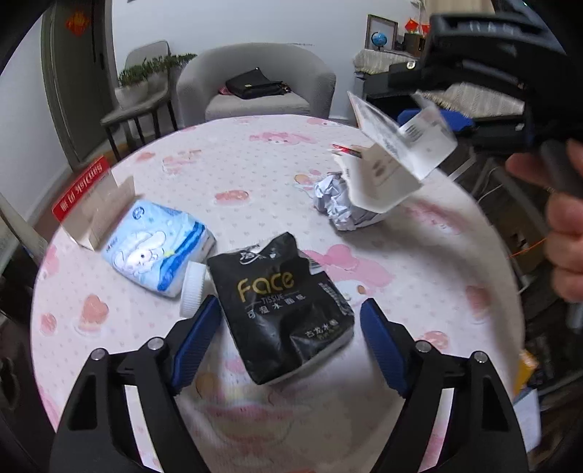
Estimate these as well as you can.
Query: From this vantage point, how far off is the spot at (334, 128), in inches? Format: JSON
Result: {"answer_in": 11.3}
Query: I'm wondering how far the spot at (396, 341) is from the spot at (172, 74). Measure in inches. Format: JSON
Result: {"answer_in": 66.2}
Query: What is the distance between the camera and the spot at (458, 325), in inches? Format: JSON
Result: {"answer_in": 4.2}
